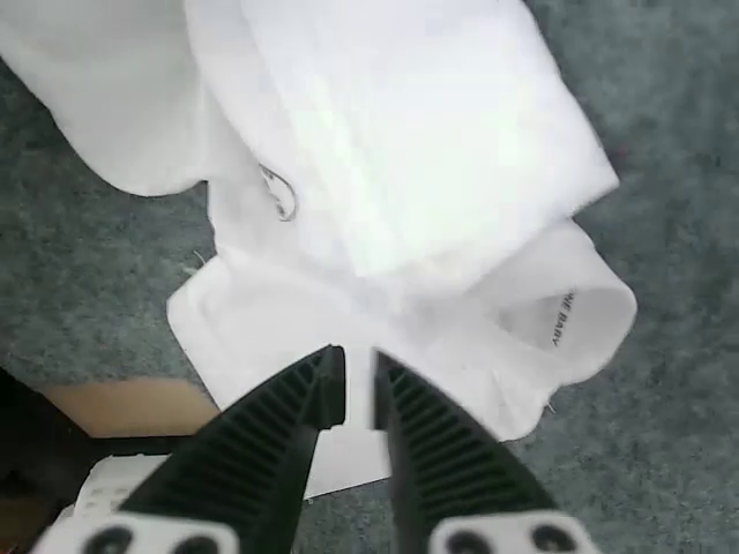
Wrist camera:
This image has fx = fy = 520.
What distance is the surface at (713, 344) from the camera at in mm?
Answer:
Around 214 mm.
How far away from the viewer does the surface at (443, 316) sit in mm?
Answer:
Around 204 mm.
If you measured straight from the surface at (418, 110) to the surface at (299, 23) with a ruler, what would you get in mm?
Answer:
Around 46 mm.
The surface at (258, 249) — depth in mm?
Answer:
Around 194 mm.
